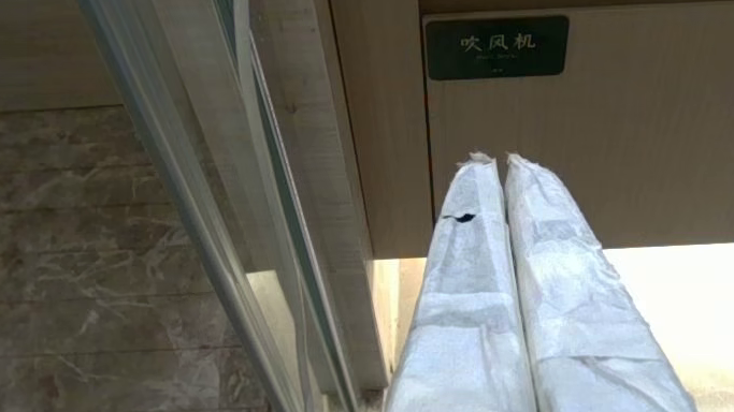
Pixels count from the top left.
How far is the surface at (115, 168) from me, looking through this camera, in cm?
about 107.0 centimetres
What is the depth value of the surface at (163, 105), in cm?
about 25.1 centimetres
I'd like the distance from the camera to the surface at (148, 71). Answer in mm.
about 239 millimetres
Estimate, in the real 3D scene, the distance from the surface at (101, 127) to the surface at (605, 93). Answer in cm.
about 86.4 centimetres
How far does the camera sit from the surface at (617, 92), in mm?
about 510 millimetres
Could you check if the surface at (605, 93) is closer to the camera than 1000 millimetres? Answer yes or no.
yes
